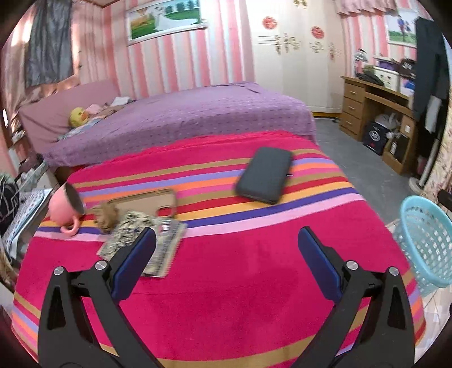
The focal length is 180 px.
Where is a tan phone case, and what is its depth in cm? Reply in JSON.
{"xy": [144, 202], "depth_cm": 29.2}
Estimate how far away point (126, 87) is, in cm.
232.1
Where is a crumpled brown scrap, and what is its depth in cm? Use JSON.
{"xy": [106, 216], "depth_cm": 21.8}
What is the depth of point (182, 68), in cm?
231.8
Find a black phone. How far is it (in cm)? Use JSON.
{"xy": [264, 174], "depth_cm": 30.4}
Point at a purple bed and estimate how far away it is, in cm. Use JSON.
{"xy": [184, 119], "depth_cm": 92.5}
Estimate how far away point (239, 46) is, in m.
2.19
